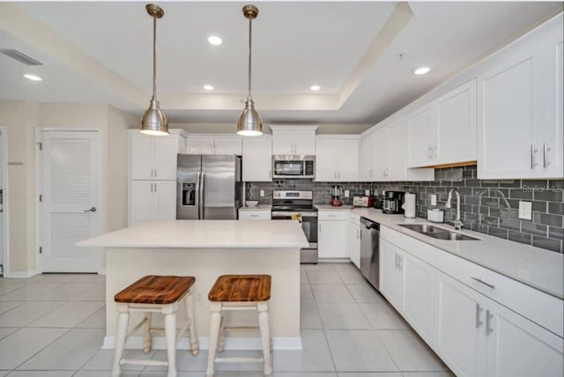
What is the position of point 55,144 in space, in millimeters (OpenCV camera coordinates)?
(-3250, -627, 3553)

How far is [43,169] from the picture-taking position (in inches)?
139

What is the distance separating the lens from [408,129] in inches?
113

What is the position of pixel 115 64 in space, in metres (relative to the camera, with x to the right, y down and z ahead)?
(-1.92, -1.42, 2.84)

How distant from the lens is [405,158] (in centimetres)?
292

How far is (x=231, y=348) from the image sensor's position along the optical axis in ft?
6.54

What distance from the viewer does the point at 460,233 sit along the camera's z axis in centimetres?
218

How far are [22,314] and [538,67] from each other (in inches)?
184

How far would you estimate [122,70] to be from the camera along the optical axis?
9.71ft

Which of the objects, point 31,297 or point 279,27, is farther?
point 31,297

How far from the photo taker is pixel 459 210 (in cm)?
240

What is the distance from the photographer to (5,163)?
3.43 meters

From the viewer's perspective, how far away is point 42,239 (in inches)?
140

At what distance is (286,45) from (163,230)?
2072 millimetres

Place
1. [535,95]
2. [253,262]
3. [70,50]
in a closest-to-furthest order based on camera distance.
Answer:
[535,95] < [253,262] < [70,50]

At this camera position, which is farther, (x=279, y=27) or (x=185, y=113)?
(x=185, y=113)

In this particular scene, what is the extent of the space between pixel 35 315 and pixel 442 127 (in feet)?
14.3

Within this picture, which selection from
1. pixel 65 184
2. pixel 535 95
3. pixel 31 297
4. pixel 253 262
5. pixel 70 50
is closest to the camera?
pixel 535 95

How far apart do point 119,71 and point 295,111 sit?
234 cm

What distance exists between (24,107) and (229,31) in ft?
10.9

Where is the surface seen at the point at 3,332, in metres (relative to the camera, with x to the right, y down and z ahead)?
(-2.50, 1.30, 2.22)

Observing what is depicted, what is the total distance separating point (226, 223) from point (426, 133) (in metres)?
2.24

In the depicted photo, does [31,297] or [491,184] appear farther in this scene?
[31,297]
